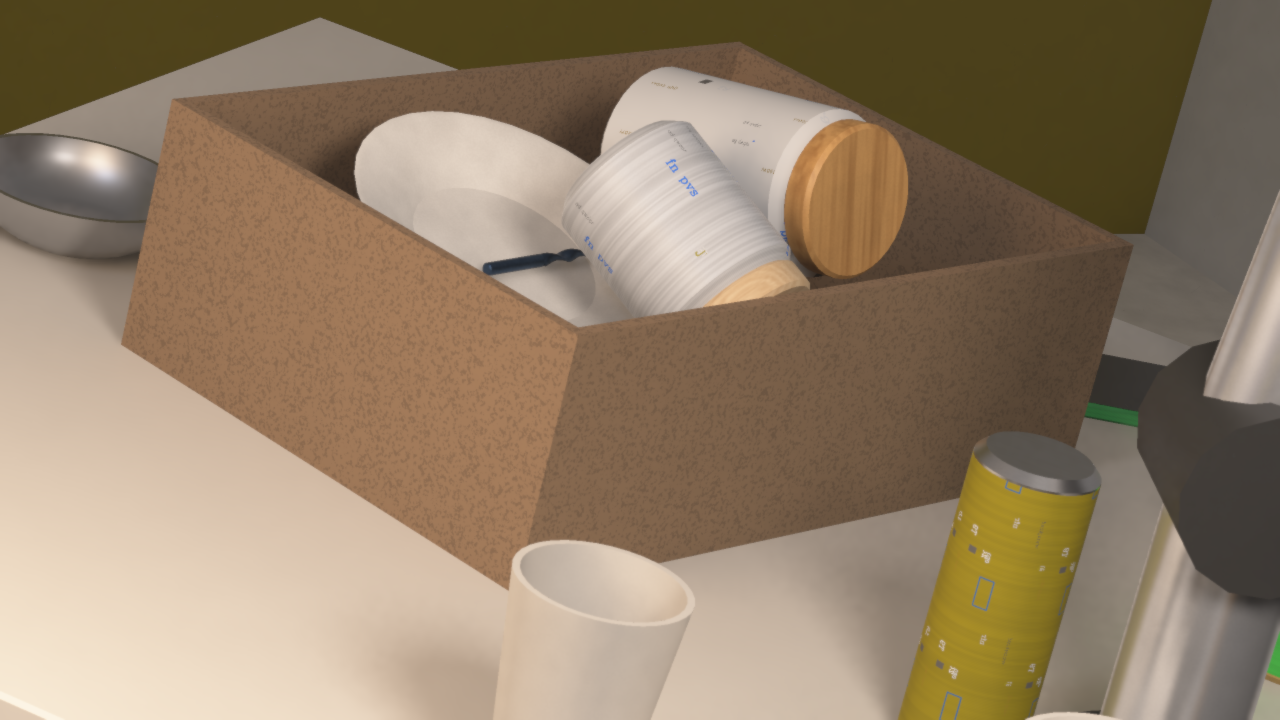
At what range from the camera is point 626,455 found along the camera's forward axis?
2.01 metres

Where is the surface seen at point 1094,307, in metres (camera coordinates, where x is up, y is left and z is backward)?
(0.025, -0.213, -2.227)

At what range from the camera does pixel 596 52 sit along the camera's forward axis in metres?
5.09

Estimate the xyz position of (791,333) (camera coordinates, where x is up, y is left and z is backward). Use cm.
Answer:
(1.1, -6.6, -206.0)

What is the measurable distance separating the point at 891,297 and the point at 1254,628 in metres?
0.31

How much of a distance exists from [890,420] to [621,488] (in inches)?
6.94

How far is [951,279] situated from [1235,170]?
11.169 ft

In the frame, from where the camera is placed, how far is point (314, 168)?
7.161 ft

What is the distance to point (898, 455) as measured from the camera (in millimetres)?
2160

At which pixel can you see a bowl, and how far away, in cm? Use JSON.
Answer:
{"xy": [74, 194], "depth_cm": 228.5}

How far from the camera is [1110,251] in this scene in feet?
7.27

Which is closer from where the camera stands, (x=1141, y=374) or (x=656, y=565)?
(x=656, y=565)

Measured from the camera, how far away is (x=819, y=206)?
6.954ft

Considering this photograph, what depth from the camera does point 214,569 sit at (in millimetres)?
1950

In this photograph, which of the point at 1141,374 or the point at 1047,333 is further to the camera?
the point at 1141,374

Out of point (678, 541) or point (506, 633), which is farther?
point (678, 541)

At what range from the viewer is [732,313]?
2.02 m

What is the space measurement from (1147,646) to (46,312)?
22.54 inches
